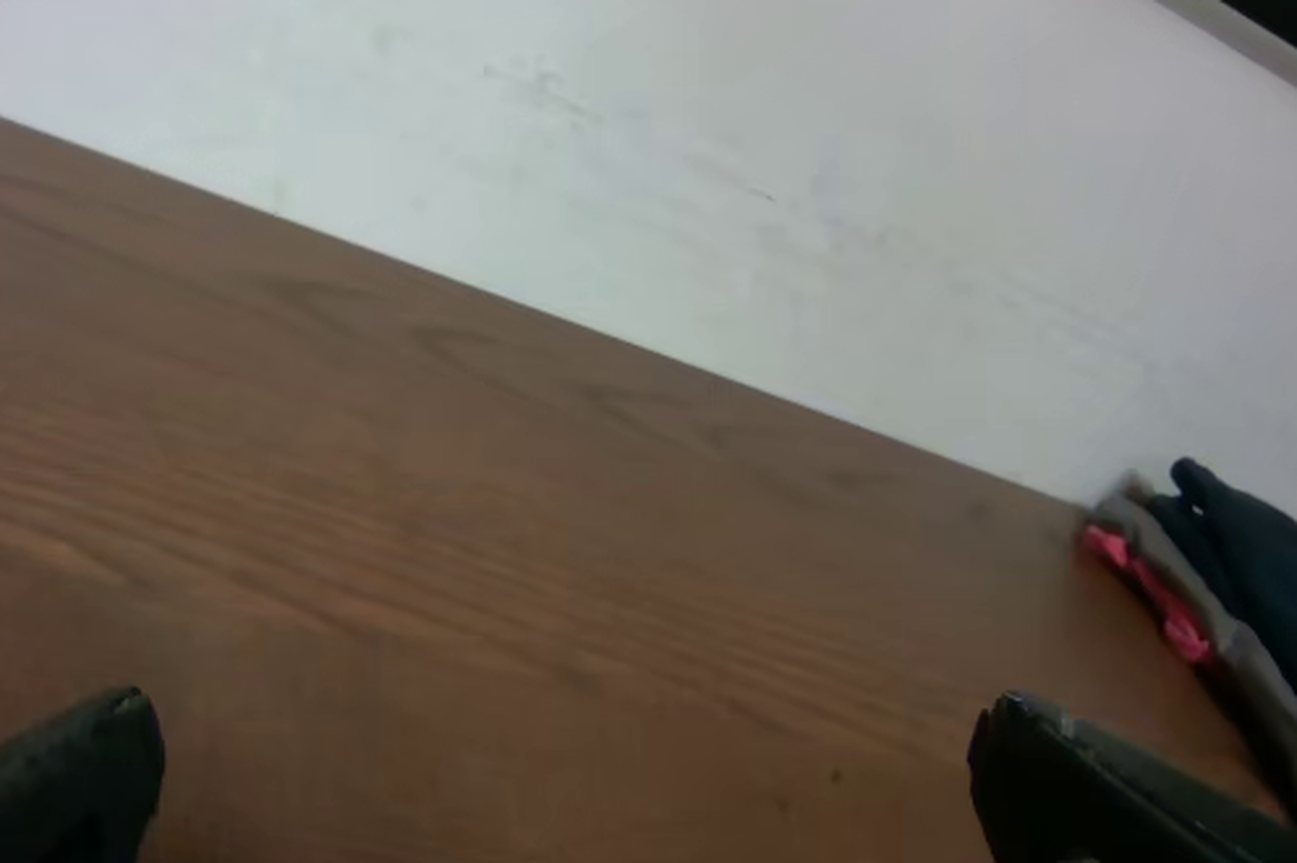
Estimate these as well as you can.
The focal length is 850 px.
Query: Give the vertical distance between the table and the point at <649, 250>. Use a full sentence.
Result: Measured up from the table, the point at <649, 250> is at 0.07m.
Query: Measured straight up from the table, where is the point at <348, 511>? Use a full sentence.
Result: Relative to the table, the height of the point at <348, 511> is 0.00m.
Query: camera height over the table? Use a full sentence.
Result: The lens's height over the table is 0.24m.
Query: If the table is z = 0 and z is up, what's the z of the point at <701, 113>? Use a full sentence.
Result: Relative to the table, the height of the point at <701, 113> is 0.17m.
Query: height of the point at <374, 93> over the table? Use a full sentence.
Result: Measured up from the table, the point at <374, 93> is at 0.10m.
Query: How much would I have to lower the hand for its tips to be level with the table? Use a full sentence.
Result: The fingertips are 0.17m off the table.
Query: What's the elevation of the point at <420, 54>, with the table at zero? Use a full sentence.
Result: Relative to the table, the height of the point at <420, 54> is 0.14m.
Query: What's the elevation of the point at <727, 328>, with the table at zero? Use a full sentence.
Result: The point at <727, 328> is 0.04m above the table.
